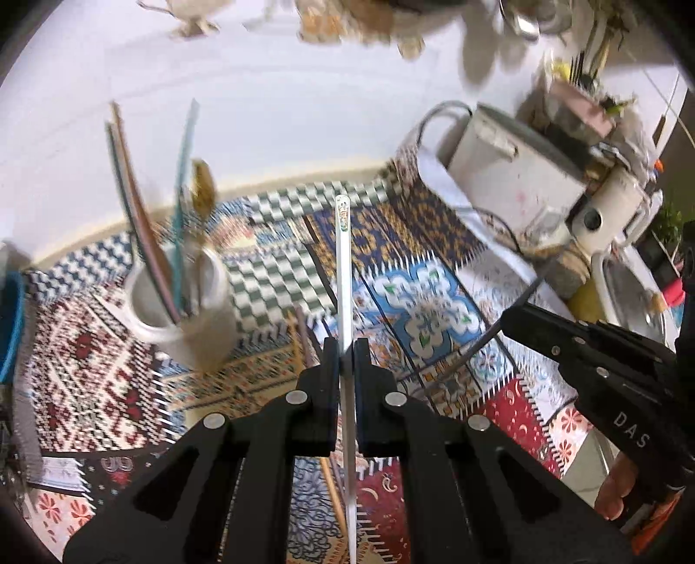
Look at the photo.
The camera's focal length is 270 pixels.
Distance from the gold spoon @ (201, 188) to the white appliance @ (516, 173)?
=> Roughly 0.392 m.
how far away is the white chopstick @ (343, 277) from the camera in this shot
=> Roughly 0.136 m from the viewpoint.
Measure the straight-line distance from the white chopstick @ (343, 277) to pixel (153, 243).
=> It comes to 0.161 m.
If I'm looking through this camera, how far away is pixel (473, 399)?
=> Close to 0.255 m.
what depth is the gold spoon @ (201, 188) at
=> 0.169 m, roughly.
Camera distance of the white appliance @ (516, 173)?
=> It's 0.310 m away.
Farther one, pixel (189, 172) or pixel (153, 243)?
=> Pixel (189, 172), by depth.
